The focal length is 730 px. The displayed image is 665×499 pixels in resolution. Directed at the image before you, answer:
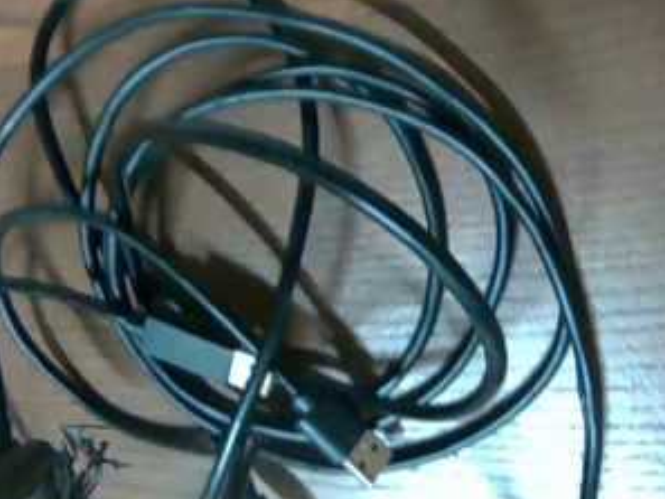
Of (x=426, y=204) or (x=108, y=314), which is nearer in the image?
(x=426, y=204)

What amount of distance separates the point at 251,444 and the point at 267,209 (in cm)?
7.2

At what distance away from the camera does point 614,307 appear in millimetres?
185

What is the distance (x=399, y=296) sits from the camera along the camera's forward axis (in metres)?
0.207

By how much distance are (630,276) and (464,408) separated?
59 mm

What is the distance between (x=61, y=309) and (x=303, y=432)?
0.334ft

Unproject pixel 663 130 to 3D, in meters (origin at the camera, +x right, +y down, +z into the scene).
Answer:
(0.082, -0.030, 0.172)

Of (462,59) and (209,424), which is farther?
(209,424)

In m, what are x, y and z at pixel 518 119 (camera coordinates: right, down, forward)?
(0.049, -0.034, 0.185)

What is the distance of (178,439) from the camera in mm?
246

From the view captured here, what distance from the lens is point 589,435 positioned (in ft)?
0.628

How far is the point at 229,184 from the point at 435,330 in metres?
0.075

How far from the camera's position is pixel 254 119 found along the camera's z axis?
8.41 inches

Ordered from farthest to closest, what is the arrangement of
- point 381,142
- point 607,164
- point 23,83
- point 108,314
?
point 23,83, point 108,314, point 381,142, point 607,164

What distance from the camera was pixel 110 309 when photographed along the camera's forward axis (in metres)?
0.222

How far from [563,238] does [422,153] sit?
44 millimetres

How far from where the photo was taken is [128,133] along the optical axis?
23.1 centimetres

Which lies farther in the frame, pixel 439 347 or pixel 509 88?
pixel 439 347

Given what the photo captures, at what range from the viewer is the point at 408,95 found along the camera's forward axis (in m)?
0.187

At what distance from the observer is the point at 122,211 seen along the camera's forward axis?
8.49 inches

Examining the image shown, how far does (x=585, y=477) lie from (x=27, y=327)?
0.189 metres

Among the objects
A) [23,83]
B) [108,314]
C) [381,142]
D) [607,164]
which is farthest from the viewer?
[23,83]

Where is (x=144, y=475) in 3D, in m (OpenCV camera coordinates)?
(-0.063, 0.077, 0.256)
